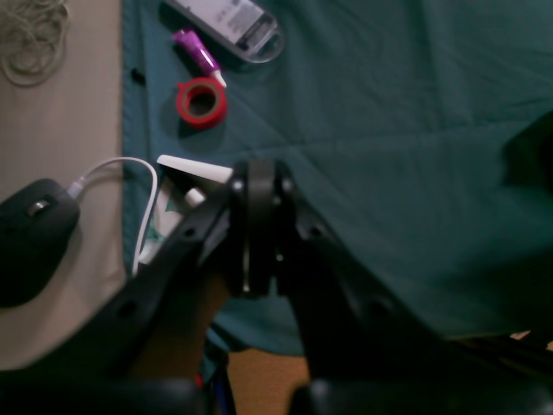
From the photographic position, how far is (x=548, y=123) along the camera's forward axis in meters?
0.28

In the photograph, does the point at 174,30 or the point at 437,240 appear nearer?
the point at 437,240

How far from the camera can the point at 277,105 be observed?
0.30 metres

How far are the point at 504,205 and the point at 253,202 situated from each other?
267 mm

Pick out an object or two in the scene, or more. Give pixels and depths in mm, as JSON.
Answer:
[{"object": "mouse", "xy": [19, 239], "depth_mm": 259}]

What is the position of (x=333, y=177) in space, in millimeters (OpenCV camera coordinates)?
(51, -27, 287)

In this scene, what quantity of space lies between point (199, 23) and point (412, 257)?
29.7cm

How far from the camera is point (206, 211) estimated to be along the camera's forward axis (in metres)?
0.09

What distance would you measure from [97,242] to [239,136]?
0.17 metres

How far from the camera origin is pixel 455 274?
0.27 metres

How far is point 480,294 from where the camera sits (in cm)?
26.3

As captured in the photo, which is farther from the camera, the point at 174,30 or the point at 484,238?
the point at 174,30

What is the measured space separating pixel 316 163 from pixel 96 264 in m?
0.23

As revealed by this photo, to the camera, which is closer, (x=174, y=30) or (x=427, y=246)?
(x=427, y=246)

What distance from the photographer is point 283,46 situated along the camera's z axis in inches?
12.26

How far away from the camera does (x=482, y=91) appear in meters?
0.29

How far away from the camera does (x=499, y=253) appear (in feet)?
0.88

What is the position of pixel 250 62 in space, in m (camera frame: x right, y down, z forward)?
(-0.027, -0.144, 0.311)
